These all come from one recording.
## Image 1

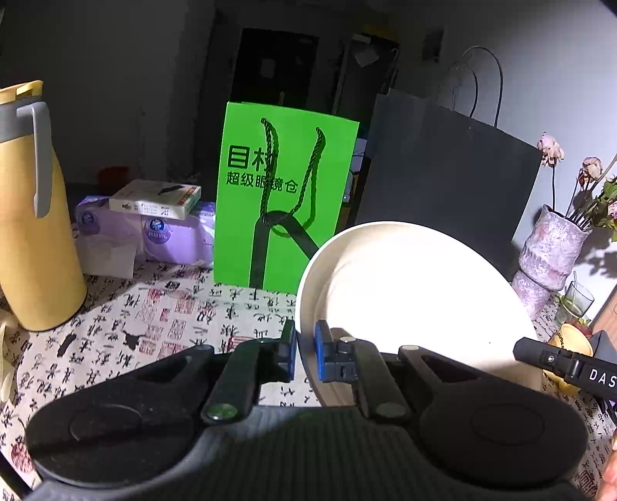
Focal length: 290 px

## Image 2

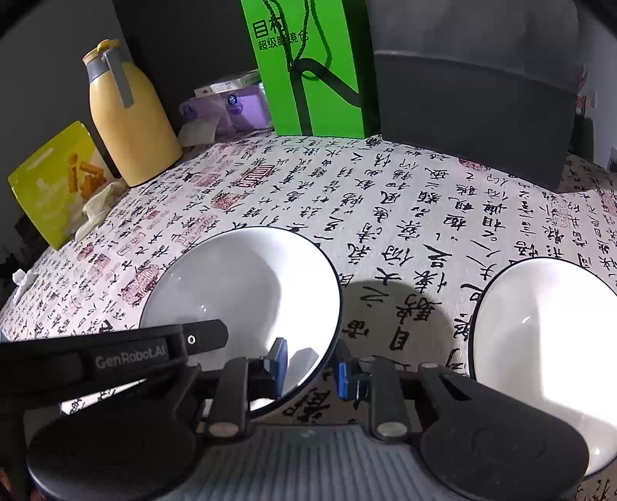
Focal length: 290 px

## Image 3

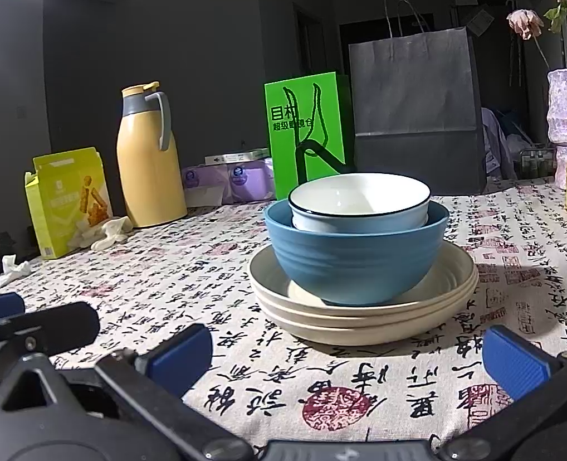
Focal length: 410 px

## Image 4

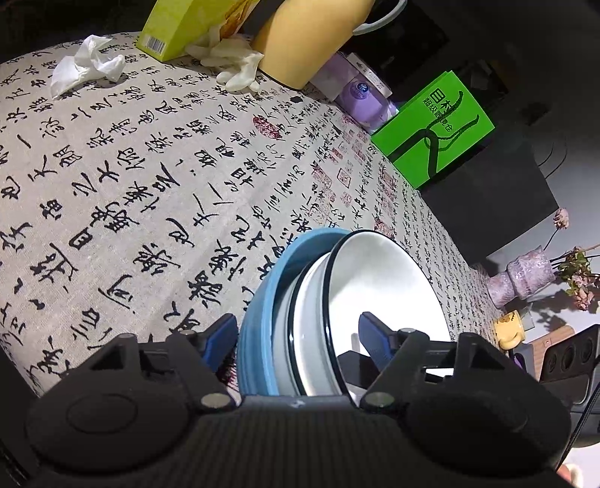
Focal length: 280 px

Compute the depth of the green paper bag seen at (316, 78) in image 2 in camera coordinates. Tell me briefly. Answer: Roughly 13.5 in from the viewpoint.
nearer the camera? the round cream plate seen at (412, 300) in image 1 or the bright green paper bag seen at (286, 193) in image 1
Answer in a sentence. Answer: The round cream plate is nearer.
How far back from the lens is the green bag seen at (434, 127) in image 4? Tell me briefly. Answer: About 22.0 in.
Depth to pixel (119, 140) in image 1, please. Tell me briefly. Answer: 81.3 in.
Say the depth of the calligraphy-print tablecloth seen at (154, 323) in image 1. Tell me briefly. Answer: Somewhere near 13.4 in.
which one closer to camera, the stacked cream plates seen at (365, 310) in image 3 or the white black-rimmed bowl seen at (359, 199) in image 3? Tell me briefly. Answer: Looks like the stacked cream plates.
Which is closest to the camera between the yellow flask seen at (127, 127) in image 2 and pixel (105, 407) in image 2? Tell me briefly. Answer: Pixel (105, 407) in image 2, I think.
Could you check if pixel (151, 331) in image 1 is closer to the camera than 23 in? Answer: yep
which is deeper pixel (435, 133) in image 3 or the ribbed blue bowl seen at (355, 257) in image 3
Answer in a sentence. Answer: That's pixel (435, 133) in image 3.
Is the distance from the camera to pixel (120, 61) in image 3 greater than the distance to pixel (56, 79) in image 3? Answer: yep
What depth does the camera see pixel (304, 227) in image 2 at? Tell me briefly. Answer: Estimated at 10.7 in.
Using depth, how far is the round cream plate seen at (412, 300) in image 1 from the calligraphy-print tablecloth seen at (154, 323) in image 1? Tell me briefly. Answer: ~12.5 in
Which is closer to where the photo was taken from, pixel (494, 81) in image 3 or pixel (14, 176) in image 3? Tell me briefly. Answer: Going with pixel (14, 176) in image 3.
